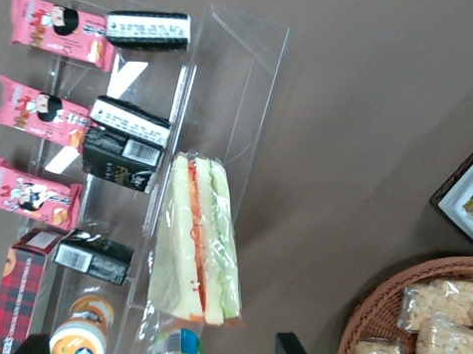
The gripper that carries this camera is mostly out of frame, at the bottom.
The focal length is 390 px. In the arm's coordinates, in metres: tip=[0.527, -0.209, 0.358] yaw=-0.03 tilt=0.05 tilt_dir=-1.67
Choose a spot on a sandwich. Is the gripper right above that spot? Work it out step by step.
Sandwich: pixel (193, 284)
Spot straight below the gripper: (179, 244)
Gap right in the picture ≈ 0.010 m
Gap up in the picture ≈ -0.023 m
Picture right, in the arm's axes = (cos(yaw), sin(yaw)) = (cos(-0.03), sin(-0.03)) = (1.000, -0.030)
Picture up, in the arm's axes = (-sin(yaw), cos(yaw)) = (0.030, 1.000)
Move = gap right · picture right + gap up · picture up = 0.010 · (1.000, -0.030) + (-0.023) · (0.030, 1.000) = (0.009, -0.023) m
Target = tip + move = (0.527, -0.209) + (0.009, -0.023) = (0.536, -0.232) m
Length of the move = √(0.009² + (-0.023)²) = 0.025 m
Lined up (within 0.02 m)? 0.025 ≥ 0.02, so no
